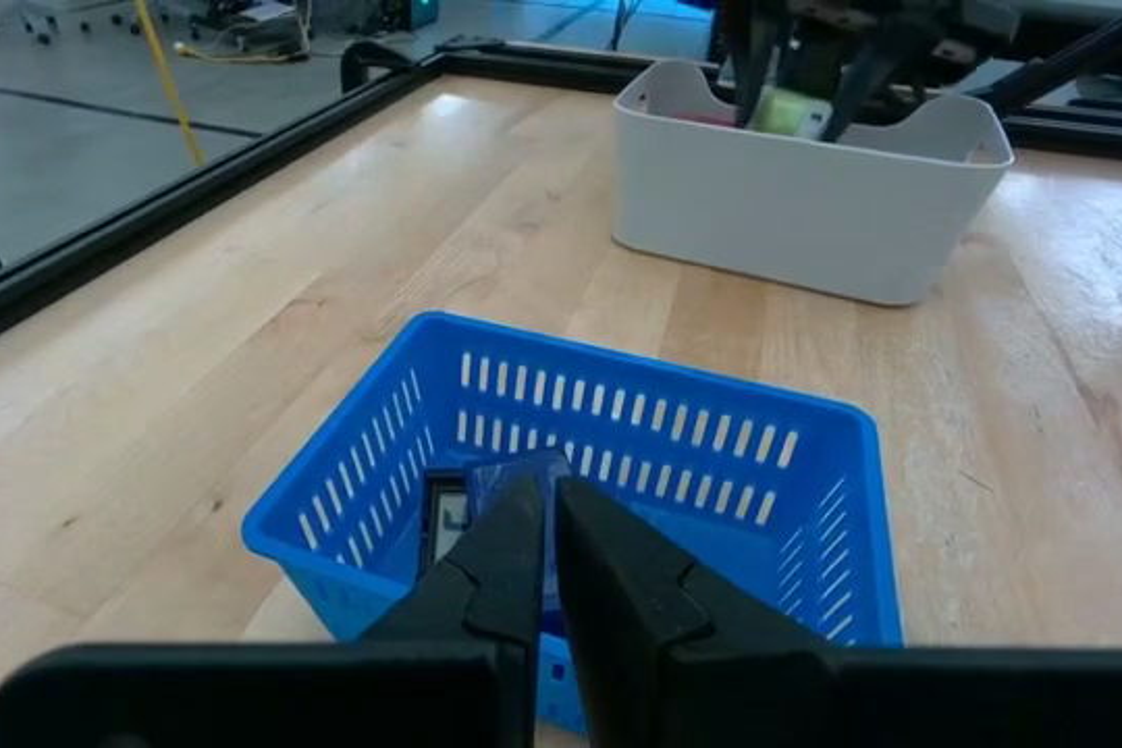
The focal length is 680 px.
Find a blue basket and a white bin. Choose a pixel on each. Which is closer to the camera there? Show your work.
Blue basket: pixel (738, 460), depth ~ 23.3 cm
White bin: pixel (840, 219), depth ~ 34.4 cm
Depths: 23.3 < 34.4
Closer: blue basket
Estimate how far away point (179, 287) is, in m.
0.378
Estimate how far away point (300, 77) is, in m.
3.410
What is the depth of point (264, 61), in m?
3.599
